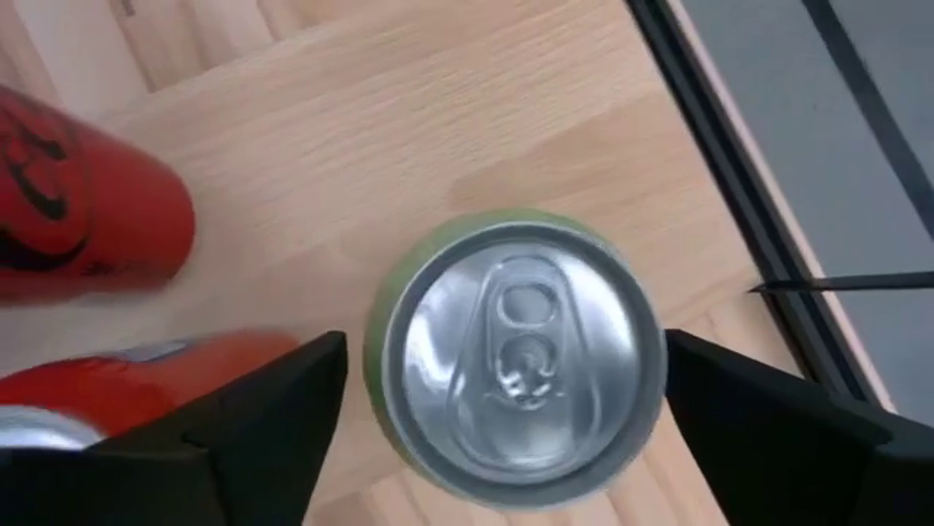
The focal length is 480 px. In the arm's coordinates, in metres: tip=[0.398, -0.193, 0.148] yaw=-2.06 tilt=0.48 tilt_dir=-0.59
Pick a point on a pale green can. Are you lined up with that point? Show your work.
Pale green can: pixel (511, 358)
Where the gripper would land: (509, 347)
Error right in the image ≈ -0.003 m
Error up in the image ≈ -0.001 m
Image right, in the arm's axes = (cos(yaw), sin(yaw)) = (cos(-2.06), sin(-2.06)) = (-0.470, -0.883)
Image up, in the arm's axes = (-sin(yaw), cos(yaw)) = (0.883, -0.470)
Move = error right × image right + error up × image up = -0.003 × (-0.470, -0.883) + (-0.001) × (0.883, -0.470) = (0.001, 0.003) m
Goal = tip + move = (0.398, -0.193) + (0.001, 0.003) = (0.399, -0.190) m
Distance to move = √(0.001² + 0.003²) = 0.003 m
Lined up (within 0.02 m)? 0.003 < 0.02, so yes
